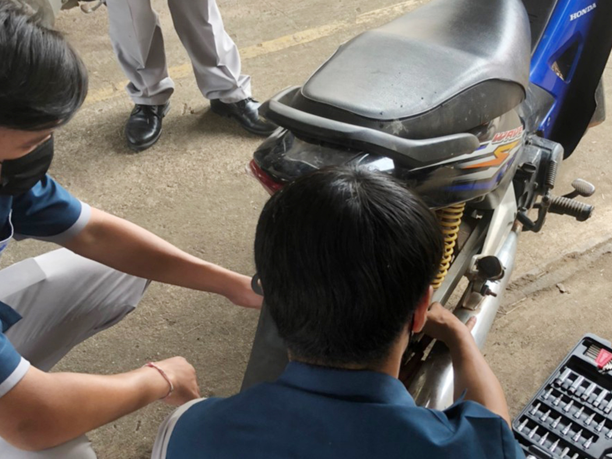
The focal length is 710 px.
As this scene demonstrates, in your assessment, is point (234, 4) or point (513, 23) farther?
point (234, 4)

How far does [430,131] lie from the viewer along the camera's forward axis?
3.96ft

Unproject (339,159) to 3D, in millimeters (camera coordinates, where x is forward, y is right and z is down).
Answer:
(1155, 56, -115)

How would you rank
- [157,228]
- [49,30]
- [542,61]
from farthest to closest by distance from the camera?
[157,228], [542,61], [49,30]

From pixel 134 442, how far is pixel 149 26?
57.7 inches

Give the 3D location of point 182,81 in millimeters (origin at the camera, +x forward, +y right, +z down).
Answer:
(3021, -525, -633)

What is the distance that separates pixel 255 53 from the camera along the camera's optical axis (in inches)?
124

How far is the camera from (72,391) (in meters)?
1.18

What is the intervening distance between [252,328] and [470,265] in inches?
29.4

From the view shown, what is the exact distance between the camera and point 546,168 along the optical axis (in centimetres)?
171

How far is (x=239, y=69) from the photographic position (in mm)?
2719

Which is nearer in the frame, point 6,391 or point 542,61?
point 6,391

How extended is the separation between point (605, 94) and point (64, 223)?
2255mm

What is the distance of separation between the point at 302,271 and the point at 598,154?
6.62 feet

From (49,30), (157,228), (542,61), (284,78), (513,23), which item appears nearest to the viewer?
(49,30)

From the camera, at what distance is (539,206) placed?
1775 millimetres

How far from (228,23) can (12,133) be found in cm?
238

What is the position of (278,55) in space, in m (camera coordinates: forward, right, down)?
(3.12, -0.12, -0.77)

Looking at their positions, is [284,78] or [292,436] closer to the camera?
[292,436]

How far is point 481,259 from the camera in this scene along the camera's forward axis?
1.45 meters

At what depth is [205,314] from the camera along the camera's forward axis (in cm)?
207

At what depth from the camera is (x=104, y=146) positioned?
2.69 m

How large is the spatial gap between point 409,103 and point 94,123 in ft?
6.27
